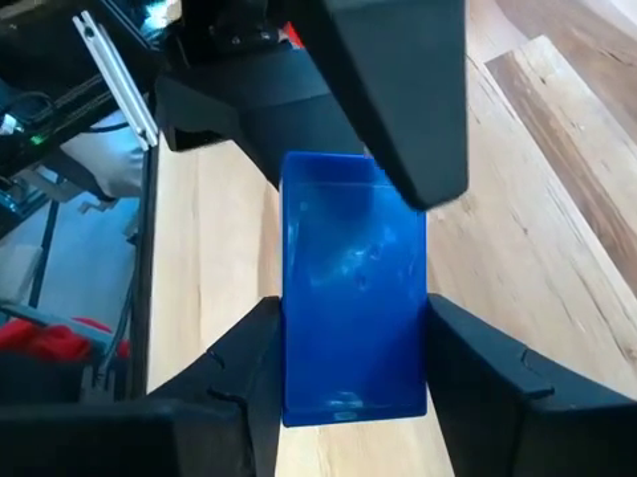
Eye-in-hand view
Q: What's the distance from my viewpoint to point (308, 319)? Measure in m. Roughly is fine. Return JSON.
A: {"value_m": 0.10}
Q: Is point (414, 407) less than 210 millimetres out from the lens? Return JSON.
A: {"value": true}
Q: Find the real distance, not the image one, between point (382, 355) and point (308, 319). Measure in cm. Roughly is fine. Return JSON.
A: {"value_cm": 2}
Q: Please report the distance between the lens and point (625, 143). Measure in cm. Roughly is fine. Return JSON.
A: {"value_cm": 25}
